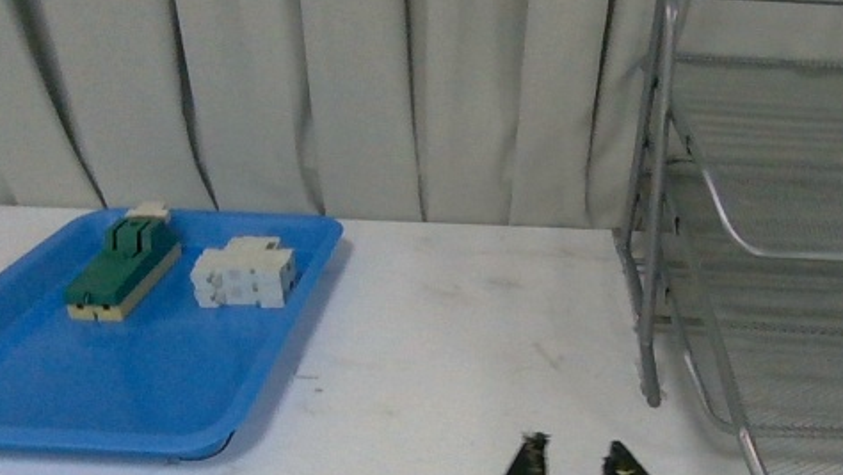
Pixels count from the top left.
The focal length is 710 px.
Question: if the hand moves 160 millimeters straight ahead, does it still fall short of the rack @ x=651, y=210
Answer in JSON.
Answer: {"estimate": true}

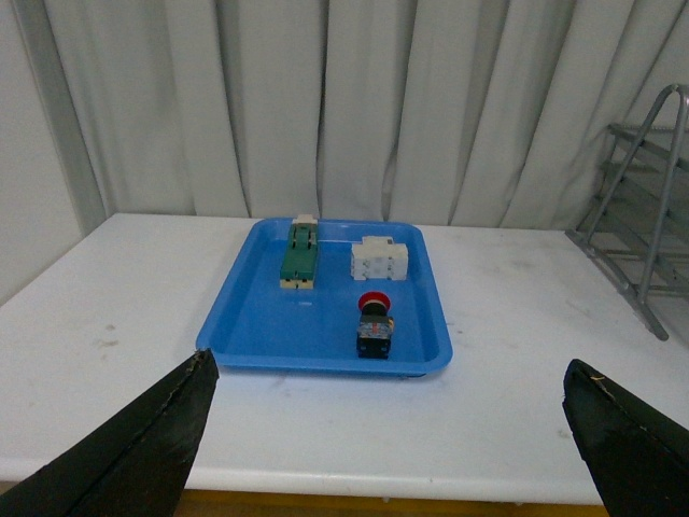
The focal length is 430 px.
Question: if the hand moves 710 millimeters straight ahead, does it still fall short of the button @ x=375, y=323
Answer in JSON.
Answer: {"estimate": false}

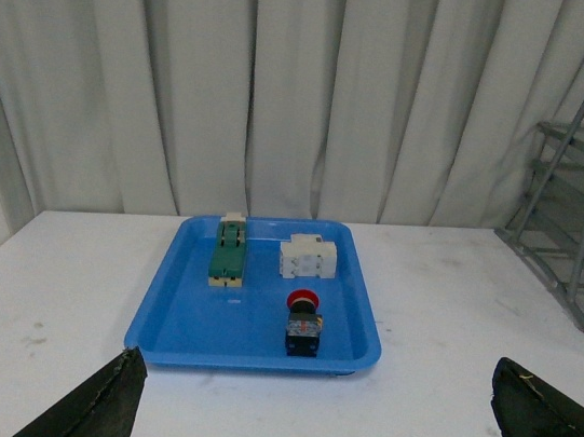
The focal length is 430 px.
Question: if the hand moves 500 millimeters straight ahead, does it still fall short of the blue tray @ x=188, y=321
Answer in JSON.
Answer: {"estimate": false}

